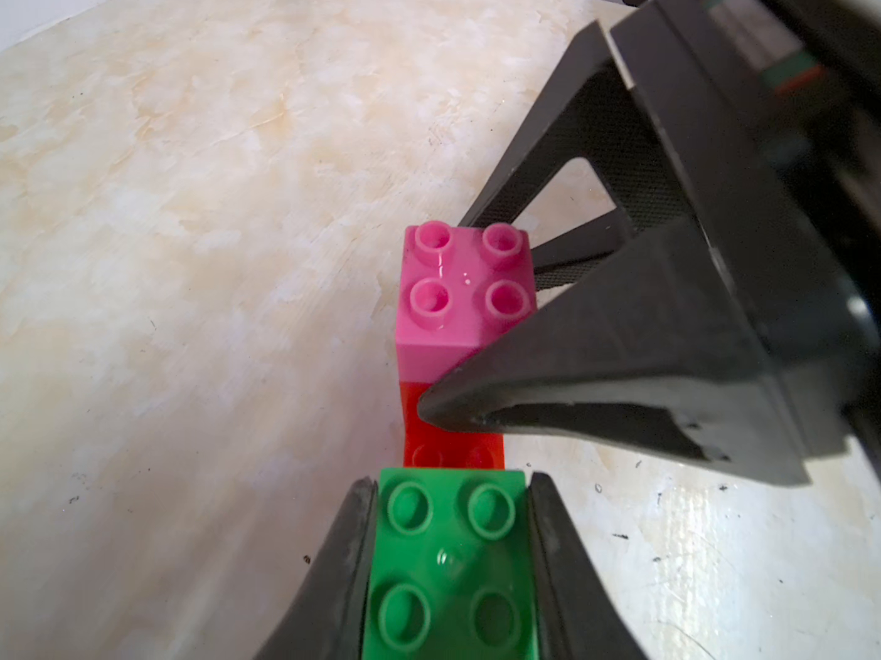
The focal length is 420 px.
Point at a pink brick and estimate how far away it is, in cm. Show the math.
Pixel: (467, 285)
Endpoints: (463, 360), (468, 228)
Apparent size = sqrt((468 - 463)^2 + (360 - 228)^2) = 132 px
Physical size ≈ 3.1 cm
Depth = focal length * physical size / apparent size = 420 * 3.1 / 132 = 9.9 cm
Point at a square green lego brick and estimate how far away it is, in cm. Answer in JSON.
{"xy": [450, 577], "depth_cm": 7.4}
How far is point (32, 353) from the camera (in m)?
0.206
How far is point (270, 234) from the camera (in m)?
0.255
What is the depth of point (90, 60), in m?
0.358
